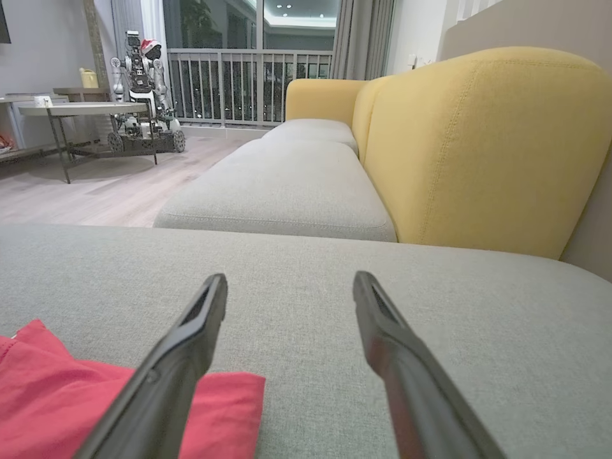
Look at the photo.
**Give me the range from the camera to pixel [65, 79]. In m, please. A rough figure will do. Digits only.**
2.78

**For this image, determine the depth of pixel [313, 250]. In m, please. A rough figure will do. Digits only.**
0.45

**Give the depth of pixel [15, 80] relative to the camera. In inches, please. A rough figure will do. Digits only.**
91

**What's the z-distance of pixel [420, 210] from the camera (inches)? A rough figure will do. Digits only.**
26

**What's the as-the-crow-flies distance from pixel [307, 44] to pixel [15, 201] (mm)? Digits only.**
3229

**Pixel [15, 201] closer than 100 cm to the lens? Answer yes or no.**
no

